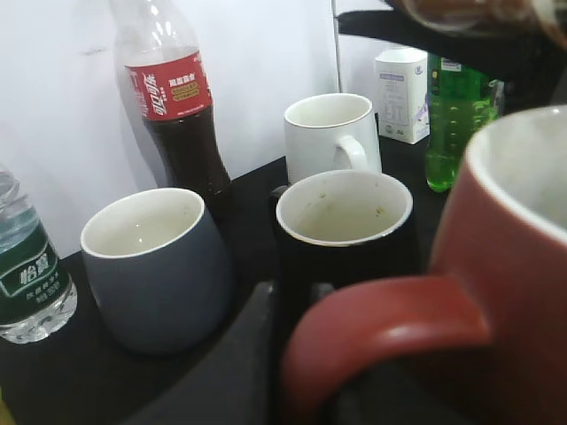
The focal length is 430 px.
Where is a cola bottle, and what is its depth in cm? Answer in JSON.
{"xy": [178, 106], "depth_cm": 34.4}
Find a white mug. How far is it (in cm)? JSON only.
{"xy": [332, 133], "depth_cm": 35.7}
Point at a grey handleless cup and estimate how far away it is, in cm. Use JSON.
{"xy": [155, 266], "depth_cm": 24.9}
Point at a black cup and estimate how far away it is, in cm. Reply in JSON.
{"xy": [345, 217], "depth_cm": 29.6}
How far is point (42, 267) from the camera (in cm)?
29.8
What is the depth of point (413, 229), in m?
0.245
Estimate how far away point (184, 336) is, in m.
0.272
